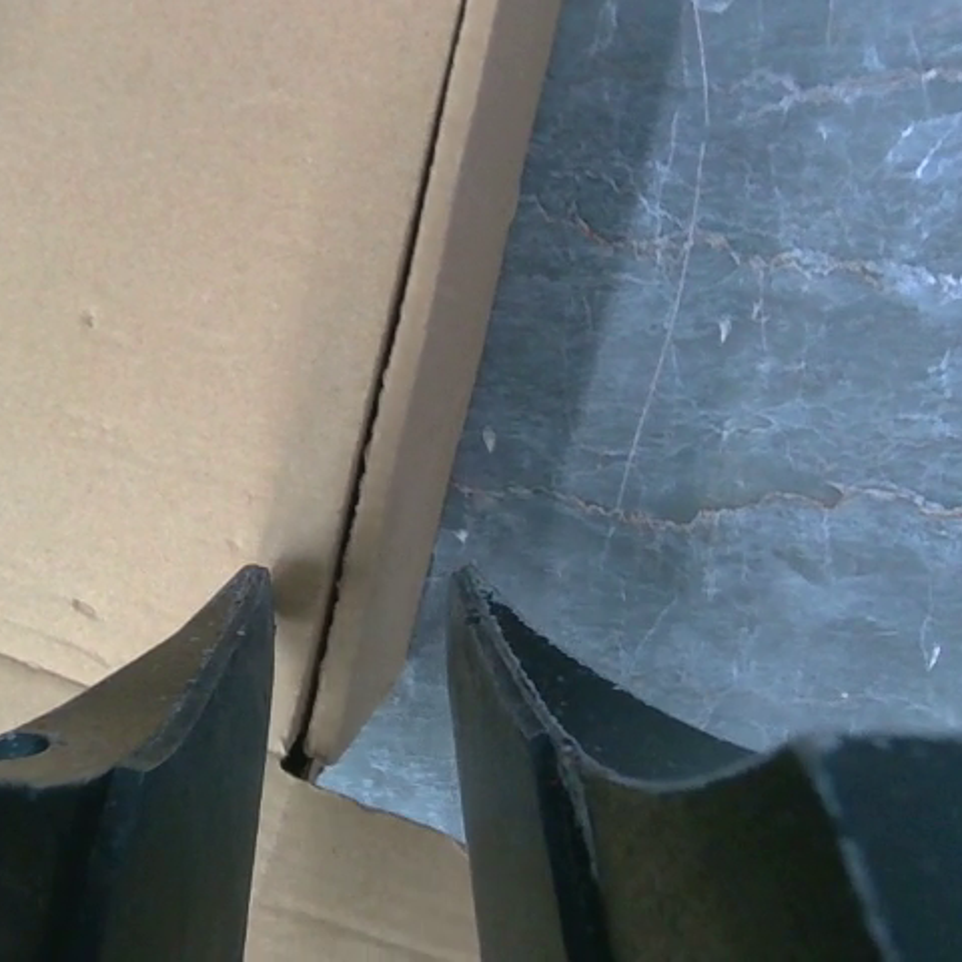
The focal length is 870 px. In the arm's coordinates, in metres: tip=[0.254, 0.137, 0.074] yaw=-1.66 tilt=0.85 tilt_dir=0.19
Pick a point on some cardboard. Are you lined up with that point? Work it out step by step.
Cardboard: at (9, 279)
Spot straight below the gripper: (372, 573)
Error right in the image ≈ -0.075 m
Error up in the image ≈ 0.056 m
Image right, in the arm's axes = (cos(yaw), sin(yaw)) = (cos(-1.66), sin(-1.66)) = (-0.089, -0.996)
Image up, in the arm's axes = (-sin(yaw), cos(yaw)) = (0.996, -0.089)
Move = error right × image right + error up × image up = -0.075 × (-0.089, -0.996) + 0.056 × (0.996, -0.089) = (0.062, 0.070) m
New position = tip + move = (0.254, 0.137) + (0.062, 0.070) = (0.316, 0.207) m
Length of the move = √(0.062² + 0.070²) = 0.094 m
Lined up (within 0.02 m)? 0.094 ≥ 0.02, so no
